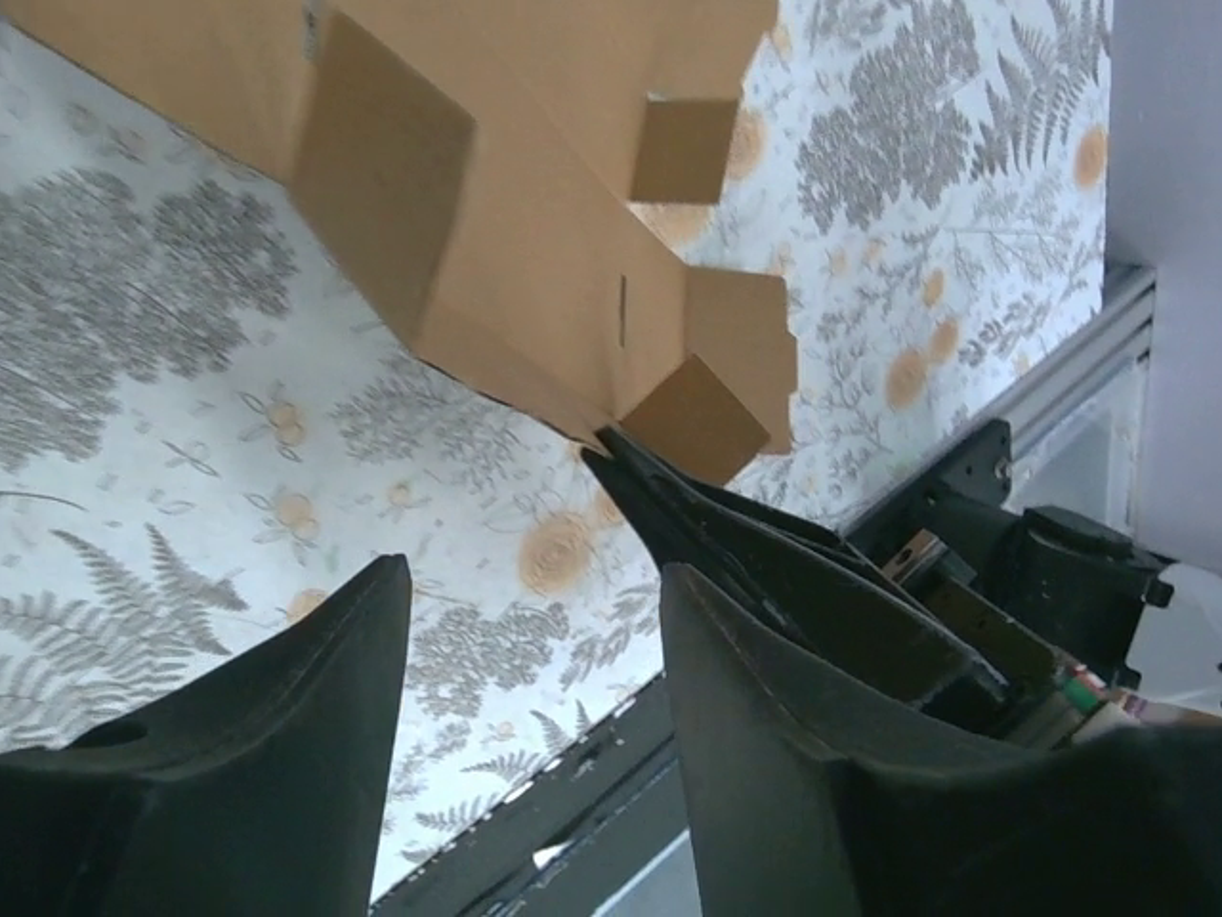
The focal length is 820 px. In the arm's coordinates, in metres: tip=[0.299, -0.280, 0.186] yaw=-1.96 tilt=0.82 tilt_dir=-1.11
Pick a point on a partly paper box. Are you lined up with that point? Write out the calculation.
Partly paper box: at (464, 125)
Spot straight below the gripper: (251, 398)
Gap right in the picture ≈ -0.008 m (measured parallel to the ground, though from here the point appears right of the landing spot)
Gap up in the picture ≈ 0.076 m
Picture right, in the arm's axes = (cos(yaw), sin(yaw)) = (cos(-1.96), sin(-1.96)) = (-0.379, -0.925)
Picture up, in the arm's axes = (-sin(yaw), cos(yaw)) = (0.925, -0.379)
Move = gap right × picture right + gap up × picture up = -0.008 × (-0.379, -0.925) + 0.076 × (0.925, -0.379) = (0.073, -0.021) m
Target = tip + move = (0.299, -0.280) + (0.073, -0.021) = (0.372, -0.301) m
Length of the move = √(0.073² + (-0.021)²) = 0.076 m
Lined up (within 0.02 m)? 0.076 ≥ 0.02, so no
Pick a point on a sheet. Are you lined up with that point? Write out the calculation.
Sheet: at (92, 421)
Spot straight below the gripper: (251, 398)
Gap right in the picture ≈ -0.050 m
Gap up in the picture ≈ -0.001 m
Picture right, in the arm's axes = (cos(yaw), sin(yaw)) = (cos(-1.96), sin(-1.96)) = (-0.379, -0.925)
Picture up, in the arm's axes = (-sin(yaw), cos(yaw)) = (0.925, -0.379)
Move = gap right × picture right + gap up × picture up = -0.050 × (-0.379, -0.925) + (-0.001) × (0.925, -0.379) = (0.018, 0.047) m
Target = tip + move = (0.299, -0.280) + (0.018, 0.047) = (0.317, -0.233) m
Length of the move = √(0.018² + 0.047²) = 0.050 m
Lined up (within 0.02 m)? 0.050 ≥ 0.02, so no
